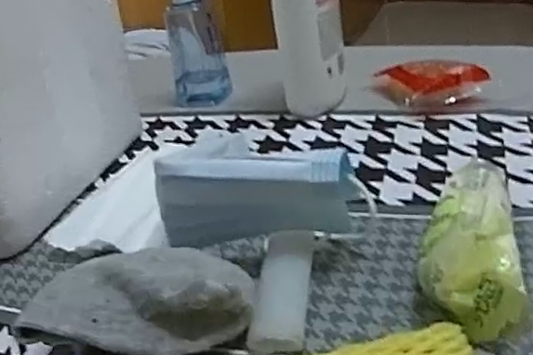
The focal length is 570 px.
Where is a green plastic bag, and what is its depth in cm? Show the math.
Location: (473, 260)
Opposite edges: (416, 265), (517, 245)
Apparent size = √((517 - 416)² + (265 - 245)²) = 103 px
True size ≈ 4.1 cm
Distance from the camera = focal length × true size / apparent size = 570 × 4.1 / 103 = 22.7 cm
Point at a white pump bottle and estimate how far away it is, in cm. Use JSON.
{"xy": [306, 14], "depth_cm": 37.7}
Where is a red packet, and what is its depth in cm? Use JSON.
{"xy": [432, 84], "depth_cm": 39.4}
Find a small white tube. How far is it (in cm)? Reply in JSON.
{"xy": [283, 293], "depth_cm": 23.9}
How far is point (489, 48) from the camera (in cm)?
51.4
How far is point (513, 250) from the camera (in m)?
0.216
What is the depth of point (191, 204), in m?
0.255
